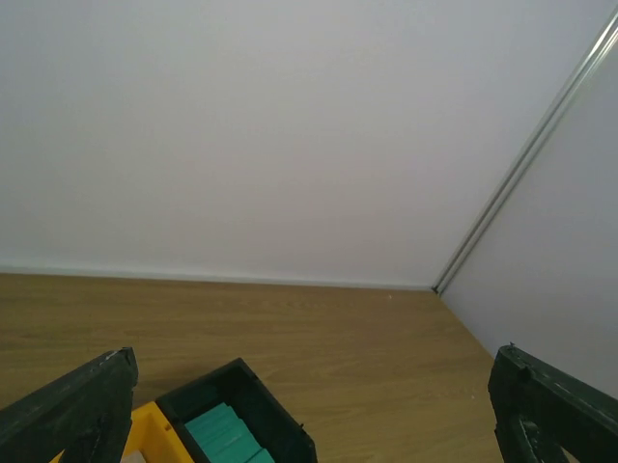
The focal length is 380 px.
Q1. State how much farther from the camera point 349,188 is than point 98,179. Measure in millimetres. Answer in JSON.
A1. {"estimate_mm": 188}

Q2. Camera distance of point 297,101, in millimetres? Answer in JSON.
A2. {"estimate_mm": 615}

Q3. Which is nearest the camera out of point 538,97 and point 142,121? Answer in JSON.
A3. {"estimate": "point 142,121"}

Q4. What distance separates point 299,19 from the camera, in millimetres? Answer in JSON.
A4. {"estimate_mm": 544}

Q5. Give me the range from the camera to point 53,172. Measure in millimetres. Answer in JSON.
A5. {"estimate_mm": 541}

